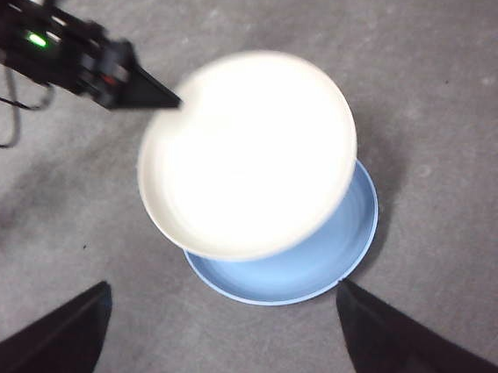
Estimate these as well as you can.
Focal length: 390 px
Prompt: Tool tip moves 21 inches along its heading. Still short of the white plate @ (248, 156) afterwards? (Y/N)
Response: N

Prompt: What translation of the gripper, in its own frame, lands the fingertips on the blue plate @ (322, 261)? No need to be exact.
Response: Right: 4 inches, down: 5 inches and forward: 9 inches

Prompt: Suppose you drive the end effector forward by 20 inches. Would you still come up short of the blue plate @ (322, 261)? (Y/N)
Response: N

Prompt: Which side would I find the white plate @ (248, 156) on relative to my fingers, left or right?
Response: Right

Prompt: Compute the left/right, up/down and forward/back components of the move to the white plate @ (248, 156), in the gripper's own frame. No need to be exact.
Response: Right: 1 inch / down: 1 inch / forward: 10 inches

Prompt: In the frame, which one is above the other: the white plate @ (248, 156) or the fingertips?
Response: The white plate @ (248, 156)

